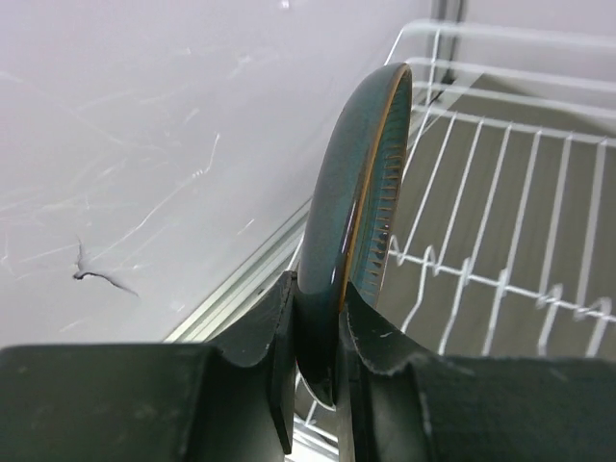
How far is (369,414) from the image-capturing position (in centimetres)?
5.5

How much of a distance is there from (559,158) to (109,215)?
43.8 cm

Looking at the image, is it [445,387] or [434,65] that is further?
[434,65]

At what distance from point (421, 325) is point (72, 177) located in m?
0.301

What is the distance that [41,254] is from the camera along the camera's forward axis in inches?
10.36

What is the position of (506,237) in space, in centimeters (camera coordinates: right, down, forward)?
(19.0, 0.6, 36.7)

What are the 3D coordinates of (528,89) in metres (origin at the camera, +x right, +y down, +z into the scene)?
(0.255, -0.168, 0.439)

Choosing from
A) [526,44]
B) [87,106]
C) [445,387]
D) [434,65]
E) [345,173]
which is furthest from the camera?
[434,65]

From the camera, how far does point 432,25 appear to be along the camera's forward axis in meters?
0.404

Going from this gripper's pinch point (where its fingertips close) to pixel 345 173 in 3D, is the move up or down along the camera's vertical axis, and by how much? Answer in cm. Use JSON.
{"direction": "up", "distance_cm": 3.4}

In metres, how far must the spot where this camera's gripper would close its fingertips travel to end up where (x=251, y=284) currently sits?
0.283

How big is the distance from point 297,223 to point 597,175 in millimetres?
322

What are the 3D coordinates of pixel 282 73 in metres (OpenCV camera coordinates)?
(-0.026, -0.135, 0.320)

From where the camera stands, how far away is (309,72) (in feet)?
1.124

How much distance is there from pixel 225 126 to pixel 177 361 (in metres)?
0.301

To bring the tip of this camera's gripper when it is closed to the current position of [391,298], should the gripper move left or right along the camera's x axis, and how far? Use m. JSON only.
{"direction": "right", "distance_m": 0.074}

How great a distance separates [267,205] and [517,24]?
1.093ft

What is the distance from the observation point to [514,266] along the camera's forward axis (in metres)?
0.353

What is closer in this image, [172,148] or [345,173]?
[345,173]

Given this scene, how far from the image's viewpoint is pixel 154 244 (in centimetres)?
33.6

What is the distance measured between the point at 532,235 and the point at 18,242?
425mm

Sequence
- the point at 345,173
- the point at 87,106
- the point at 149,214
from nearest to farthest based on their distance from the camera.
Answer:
the point at 345,173 < the point at 87,106 < the point at 149,214

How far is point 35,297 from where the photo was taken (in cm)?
28.1

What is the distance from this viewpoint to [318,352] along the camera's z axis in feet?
0.335

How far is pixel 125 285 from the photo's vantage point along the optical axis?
13.39 inches

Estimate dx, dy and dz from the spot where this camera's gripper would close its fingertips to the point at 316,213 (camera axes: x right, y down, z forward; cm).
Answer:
(0.0, -2.4, -5.0)

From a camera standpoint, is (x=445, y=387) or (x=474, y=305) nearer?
(x=445, y=387)
